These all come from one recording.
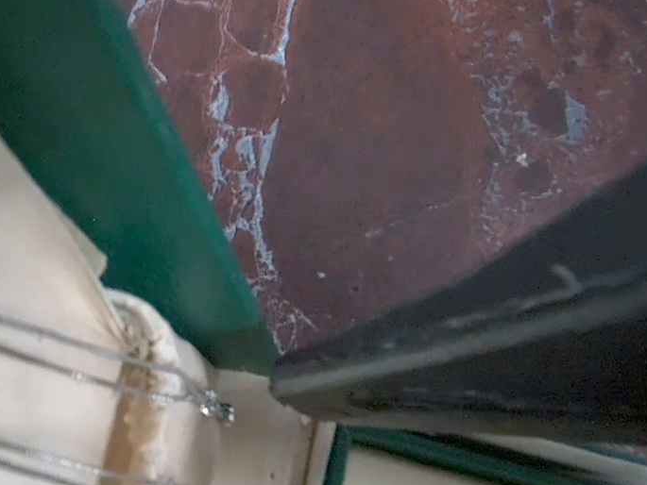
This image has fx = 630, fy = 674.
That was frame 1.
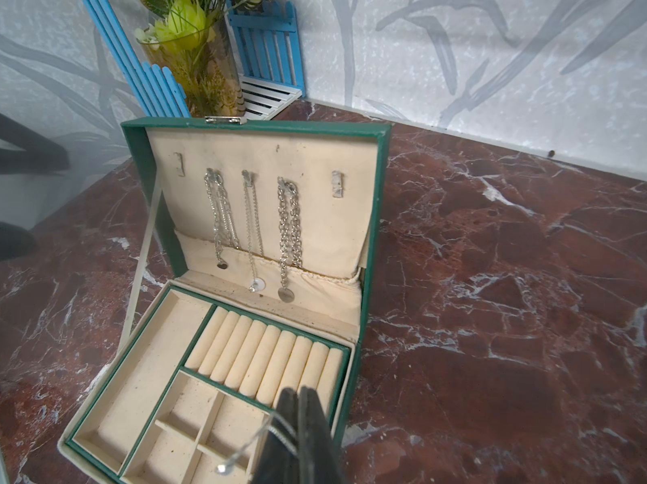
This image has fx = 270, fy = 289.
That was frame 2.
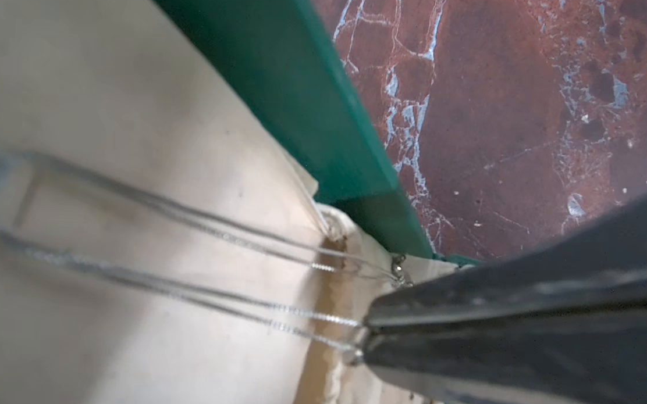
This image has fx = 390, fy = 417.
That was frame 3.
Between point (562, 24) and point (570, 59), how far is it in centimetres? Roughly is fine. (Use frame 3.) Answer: 2 cm
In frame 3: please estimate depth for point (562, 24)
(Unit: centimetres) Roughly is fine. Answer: 24 cm
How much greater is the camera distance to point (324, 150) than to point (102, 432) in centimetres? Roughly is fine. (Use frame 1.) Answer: 15 cm
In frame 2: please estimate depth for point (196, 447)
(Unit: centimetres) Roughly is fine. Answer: 21 cm
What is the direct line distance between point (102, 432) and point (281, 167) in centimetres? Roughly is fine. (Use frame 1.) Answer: 15 cm
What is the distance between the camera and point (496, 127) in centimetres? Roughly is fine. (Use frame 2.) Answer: 49 cm
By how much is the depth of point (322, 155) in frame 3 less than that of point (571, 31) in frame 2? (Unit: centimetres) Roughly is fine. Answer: 29 cm
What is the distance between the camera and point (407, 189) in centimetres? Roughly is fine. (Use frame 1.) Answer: 24 cm
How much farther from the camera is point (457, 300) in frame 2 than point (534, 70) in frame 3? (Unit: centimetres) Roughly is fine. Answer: 10 cm
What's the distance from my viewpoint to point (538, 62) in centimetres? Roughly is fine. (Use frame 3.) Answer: 23 cm
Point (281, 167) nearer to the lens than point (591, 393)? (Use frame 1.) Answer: no
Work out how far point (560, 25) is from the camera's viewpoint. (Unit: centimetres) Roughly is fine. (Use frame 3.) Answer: 24 cm
